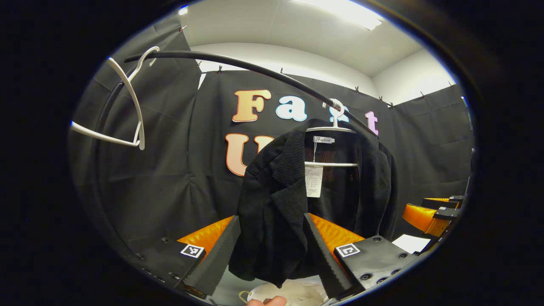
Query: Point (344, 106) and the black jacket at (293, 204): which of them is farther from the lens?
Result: point (344, 106)
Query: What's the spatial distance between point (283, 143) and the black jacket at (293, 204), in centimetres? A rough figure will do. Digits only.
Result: 15
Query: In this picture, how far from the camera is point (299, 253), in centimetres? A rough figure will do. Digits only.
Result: 23
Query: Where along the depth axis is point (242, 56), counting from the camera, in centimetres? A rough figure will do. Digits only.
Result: 128
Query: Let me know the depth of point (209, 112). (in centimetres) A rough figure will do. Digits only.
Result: 89
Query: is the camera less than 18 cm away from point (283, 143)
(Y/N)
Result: N.
